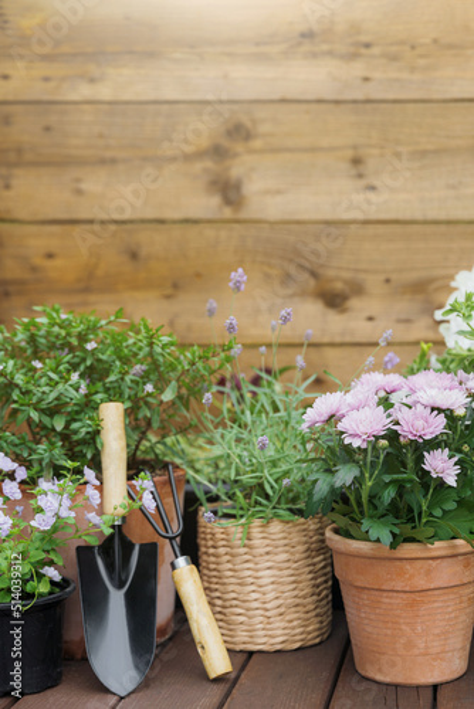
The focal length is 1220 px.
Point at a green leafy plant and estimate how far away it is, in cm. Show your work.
Pixel: (253, 437)
Edge pixels: (241, 270), (244, 539)
Size in pixels = √((244 − 241)² + (539 − 270)²) = 269 px
Real size ≈ 30.4 cm
Depth = focal length × real size ÷ size in pixels = 1220 × 30.4 ÷ 269 = 137.9 cm
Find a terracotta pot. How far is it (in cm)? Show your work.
Pixel: (135, 535)
Edge pixels: (67, 658), (176, 468)
Size in pixels = √((176 − 67)² + (658 − 468)²) = 219 px
Real size ≈ 24.0 cm
Depth = focal length × real size ÷ size in pixels = 1220 × 24.0 ÷ 219 = 133.7 cm
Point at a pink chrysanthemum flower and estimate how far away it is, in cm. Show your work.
Pixel: (440, 397)
Edge pixels: (410, 397), (467, 399)
Size in pixels = √((467 − 410)² + (399 − 397)²) = 57 px
Real size ≈ 5.4 cm
Depth = focal length × real size ÷ size in pixels = 1220 × 5.4 ÷ 57 = 115.6 cm
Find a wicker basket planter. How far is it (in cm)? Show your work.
Pixel: (268, 583)
Edge pixels: (197, 516), (325, 637)
Size in pixels = √((325 − 197)² + (637 − 516)²) = 176 px
Real size ≈ 18.8 cm
Depth = focal length × real size ÷ size in pixels = 1220 × 18.8 ÷ 176 = 130.3 cm
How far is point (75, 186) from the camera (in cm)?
169.5
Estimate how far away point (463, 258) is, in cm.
166.9
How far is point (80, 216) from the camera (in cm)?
169.4
